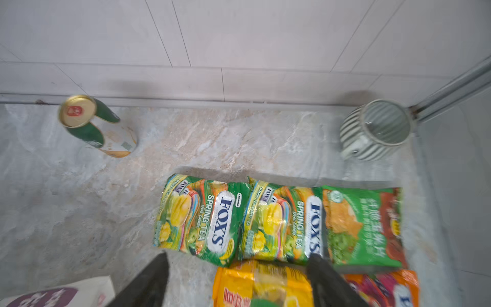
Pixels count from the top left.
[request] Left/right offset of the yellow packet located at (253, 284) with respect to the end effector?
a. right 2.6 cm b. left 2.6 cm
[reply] a
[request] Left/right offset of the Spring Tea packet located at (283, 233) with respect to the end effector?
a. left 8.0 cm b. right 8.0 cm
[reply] b
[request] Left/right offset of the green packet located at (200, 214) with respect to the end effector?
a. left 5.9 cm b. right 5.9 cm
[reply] a
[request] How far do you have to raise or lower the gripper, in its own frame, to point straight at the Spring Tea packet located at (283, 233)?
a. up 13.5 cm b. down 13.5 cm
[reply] b
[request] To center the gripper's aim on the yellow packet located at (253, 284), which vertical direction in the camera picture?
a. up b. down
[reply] b
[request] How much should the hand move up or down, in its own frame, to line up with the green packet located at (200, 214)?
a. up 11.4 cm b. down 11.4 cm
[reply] b
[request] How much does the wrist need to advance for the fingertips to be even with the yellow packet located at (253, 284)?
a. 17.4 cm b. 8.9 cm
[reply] b
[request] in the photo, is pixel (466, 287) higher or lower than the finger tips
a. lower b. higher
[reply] a
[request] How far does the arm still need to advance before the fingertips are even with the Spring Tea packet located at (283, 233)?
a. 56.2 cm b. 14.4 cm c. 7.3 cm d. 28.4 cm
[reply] b
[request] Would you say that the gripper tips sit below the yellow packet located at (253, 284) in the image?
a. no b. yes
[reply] a
